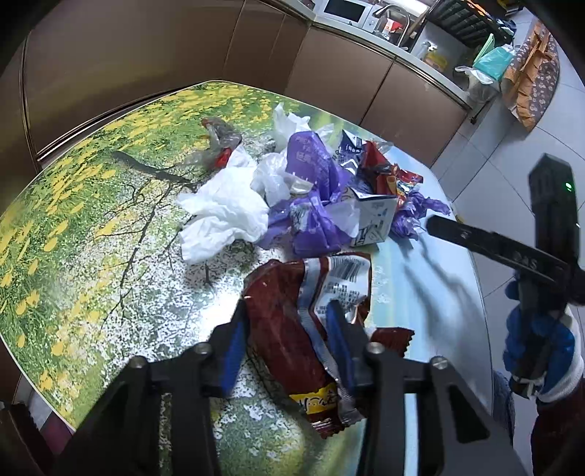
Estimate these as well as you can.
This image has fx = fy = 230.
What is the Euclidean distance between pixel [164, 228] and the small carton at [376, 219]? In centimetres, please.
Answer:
about 16.4 centimetres
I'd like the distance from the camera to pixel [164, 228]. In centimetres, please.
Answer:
about 14.3 centimetres
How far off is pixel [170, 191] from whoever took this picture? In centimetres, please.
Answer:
about 16.6 centimetres
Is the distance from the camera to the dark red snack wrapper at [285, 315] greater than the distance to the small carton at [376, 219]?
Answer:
no
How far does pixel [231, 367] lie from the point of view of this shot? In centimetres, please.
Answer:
about 7.4 centimetres
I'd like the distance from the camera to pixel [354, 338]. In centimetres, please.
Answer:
about 8.3 centimetres
